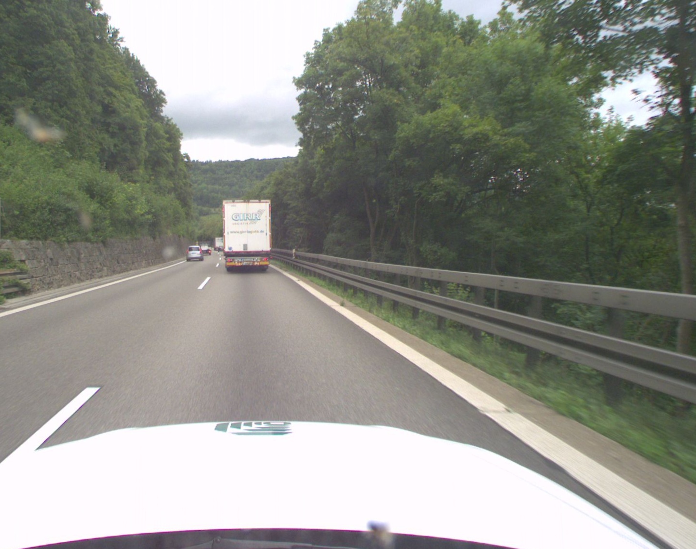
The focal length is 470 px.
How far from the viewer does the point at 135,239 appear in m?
29.4

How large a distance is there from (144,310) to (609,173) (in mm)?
12998

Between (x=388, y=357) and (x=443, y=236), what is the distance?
18.9m

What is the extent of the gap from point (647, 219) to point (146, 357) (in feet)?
47.1

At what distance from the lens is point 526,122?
1697cm

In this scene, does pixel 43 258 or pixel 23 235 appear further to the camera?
pixel 43 258

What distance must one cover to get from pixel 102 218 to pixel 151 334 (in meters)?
17.5

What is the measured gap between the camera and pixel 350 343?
746cm

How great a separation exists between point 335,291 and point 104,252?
12.9m

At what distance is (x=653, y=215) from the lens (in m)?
14.9

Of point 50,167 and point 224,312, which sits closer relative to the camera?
point 224,312

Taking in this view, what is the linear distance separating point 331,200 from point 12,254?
102ft

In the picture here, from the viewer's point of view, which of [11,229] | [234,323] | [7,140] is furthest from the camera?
[7,140]

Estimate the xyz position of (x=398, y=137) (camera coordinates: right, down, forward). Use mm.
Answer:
(1781, -5193, 18415)

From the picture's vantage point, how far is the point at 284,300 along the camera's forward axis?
13.4 metres

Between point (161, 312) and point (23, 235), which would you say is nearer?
point (161, 312)

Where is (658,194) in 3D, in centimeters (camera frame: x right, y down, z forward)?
(643, -176, 1169)

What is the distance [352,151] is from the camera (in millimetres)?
30564

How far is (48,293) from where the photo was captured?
1345 cm

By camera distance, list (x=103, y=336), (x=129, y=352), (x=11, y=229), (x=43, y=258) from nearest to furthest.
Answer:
1. (x=129, y=352)
2. (x=103, y=336)
3. (x=11, y=229)
4. (x=43, y=258)

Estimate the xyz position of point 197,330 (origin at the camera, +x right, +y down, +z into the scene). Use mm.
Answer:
(-2760, 1024, 8215)

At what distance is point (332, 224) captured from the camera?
40612mm

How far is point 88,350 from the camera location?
20.3ft
